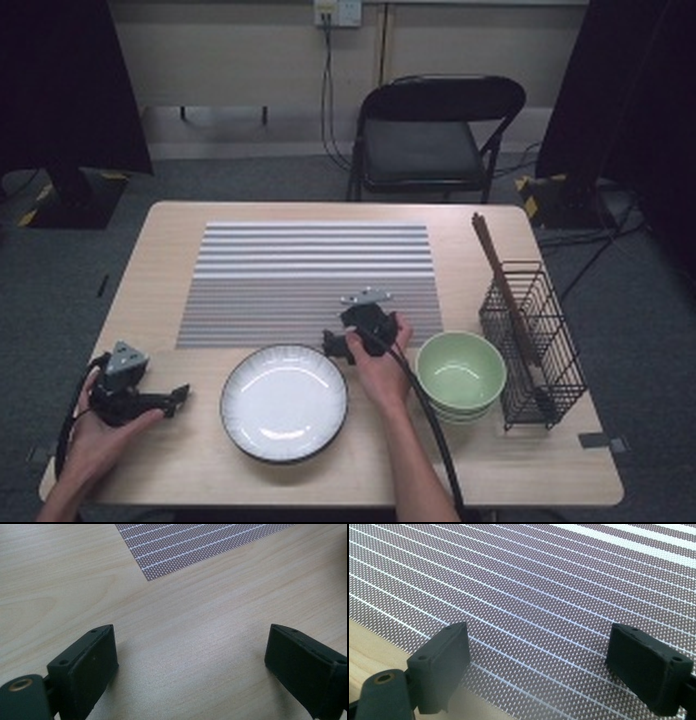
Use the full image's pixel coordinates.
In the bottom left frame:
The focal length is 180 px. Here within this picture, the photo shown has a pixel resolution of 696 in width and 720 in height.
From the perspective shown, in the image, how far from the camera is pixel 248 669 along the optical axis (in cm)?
9.9

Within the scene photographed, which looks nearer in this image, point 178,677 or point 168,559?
point 178,677

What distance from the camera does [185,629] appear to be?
0.111m

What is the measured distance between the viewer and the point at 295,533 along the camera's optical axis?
155mm

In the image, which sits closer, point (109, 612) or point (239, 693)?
point (239, 693)

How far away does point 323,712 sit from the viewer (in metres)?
0.059

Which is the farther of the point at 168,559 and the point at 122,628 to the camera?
the point at 168,559

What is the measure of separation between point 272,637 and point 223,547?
94 mm

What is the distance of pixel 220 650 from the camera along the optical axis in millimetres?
105

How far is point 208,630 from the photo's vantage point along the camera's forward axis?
111 mm

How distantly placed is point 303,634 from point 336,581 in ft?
0.302

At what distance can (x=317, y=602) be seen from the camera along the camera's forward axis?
12.1cm

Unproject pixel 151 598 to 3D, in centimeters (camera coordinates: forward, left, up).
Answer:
(12.3, 1.6, 1.7)

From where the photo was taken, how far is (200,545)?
147 millimetres

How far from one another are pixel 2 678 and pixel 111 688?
6.1cm

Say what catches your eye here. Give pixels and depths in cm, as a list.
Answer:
- striped placemat [196,544]: 14.8 cm

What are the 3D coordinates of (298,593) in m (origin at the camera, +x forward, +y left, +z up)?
(0.125, -0.088, 0.020)

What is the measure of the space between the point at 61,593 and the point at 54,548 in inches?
2.00
